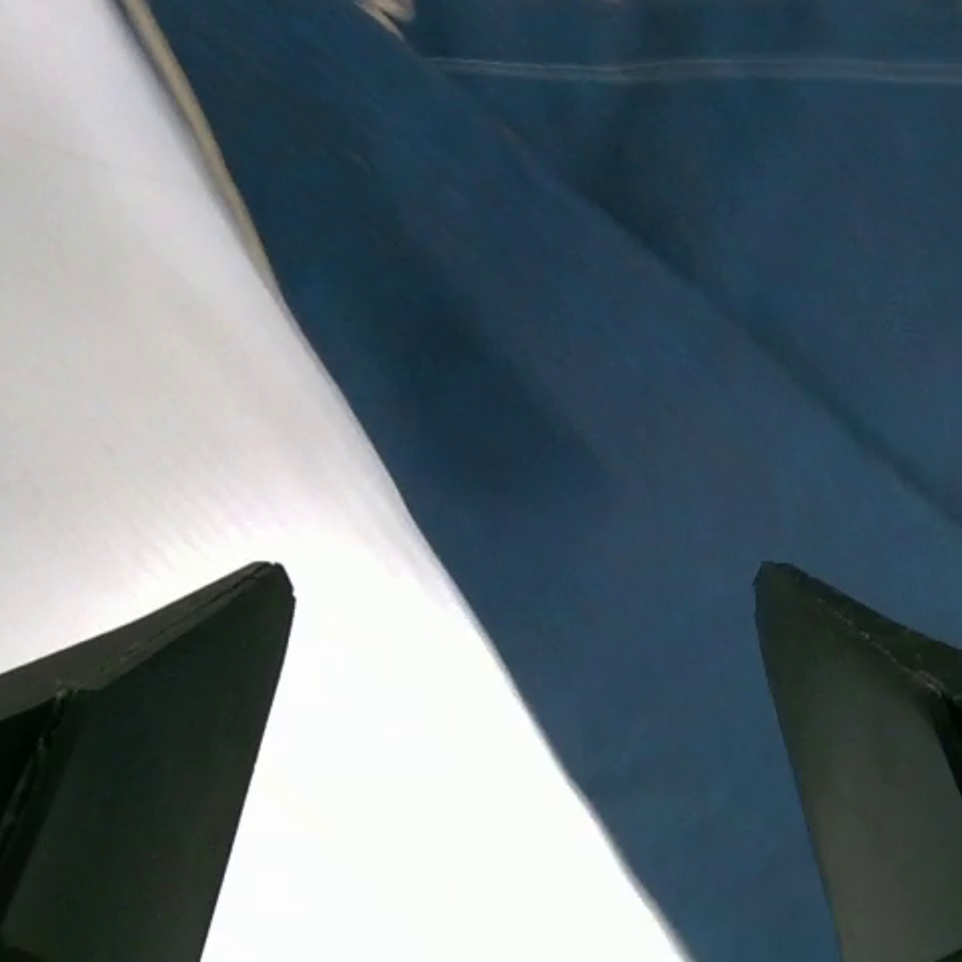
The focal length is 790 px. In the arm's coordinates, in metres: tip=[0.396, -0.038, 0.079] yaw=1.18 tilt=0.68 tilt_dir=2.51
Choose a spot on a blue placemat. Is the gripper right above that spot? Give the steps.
Blue placemat: at (746, 401)
Where the gripper would land: (483, 496)
Error right in the image ≈ 0.075 m
Error up in the image ≈ 0.023 m
Image right, in the arm's axes = (cos(yaw), sin(yaw)) = (cos(1.18), sin(1.18)) = (0.381, 0.925)
Image up, in the arm's axes = (-sin(yaw), cos(yaw)) = (-0.925, 0.381)
Move = error right · image right + error up · image up = 0.075 · (0.381, 0.925) + 0.023 · (-0.925, 0.381) = (0.007, 0.078) m
Target = tip + move = (0.396, -0.038) + (0.007, 0.078) = (0.403, 0.040) m
Length of the move = √(0.007² + 0.078²) = 0.078 m
Lined up (within 0.02 m)? 0.078 ≥ 0.02, so no
